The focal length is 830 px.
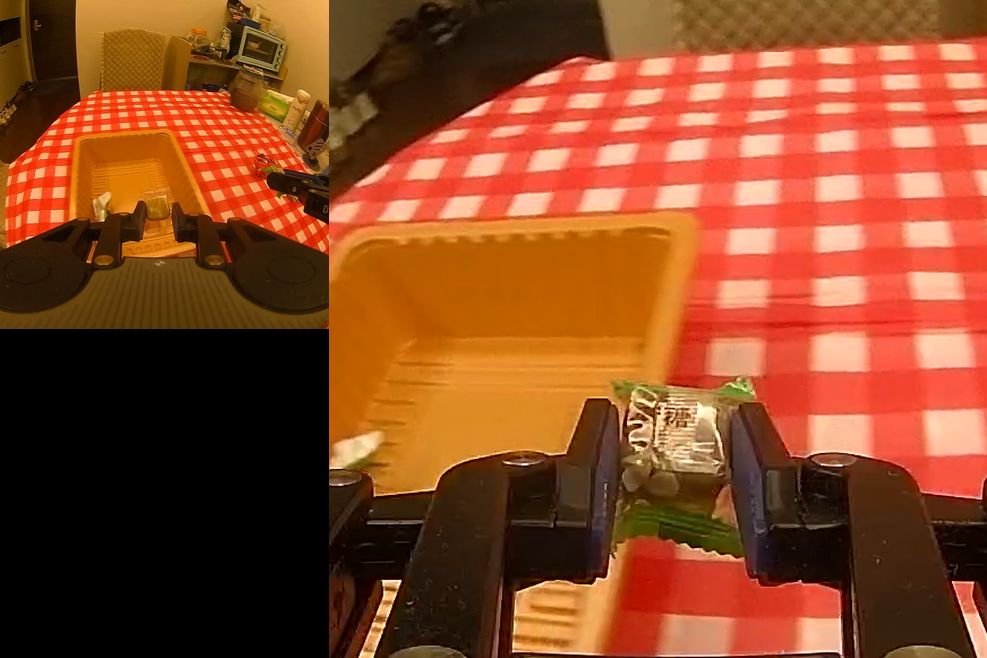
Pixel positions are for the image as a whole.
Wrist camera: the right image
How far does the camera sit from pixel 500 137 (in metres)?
0.698

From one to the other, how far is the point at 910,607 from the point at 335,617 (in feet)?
0.180

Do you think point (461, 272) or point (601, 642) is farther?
point (461, 272)

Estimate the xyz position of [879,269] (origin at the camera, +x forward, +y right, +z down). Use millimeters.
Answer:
(485, 130, -33)

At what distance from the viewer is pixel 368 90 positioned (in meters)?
2.770

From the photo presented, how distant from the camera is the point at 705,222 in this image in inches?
21.72

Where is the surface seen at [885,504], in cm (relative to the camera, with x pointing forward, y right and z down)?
(8.8, 2.4, 1.9)

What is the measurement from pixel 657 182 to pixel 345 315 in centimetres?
24.6

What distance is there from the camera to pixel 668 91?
0.717 metres

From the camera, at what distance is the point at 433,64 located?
297.9cm

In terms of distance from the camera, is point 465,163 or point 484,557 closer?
point 484,557

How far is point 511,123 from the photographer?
71.6 cm

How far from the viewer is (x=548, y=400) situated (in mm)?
450

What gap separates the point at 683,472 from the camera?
13.3 centimetres

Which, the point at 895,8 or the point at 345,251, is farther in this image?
the point at 895,8

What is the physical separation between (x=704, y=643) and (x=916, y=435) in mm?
143

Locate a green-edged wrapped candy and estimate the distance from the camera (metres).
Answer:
(675,433), 0.138 metres

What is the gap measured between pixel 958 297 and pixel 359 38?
2.823m
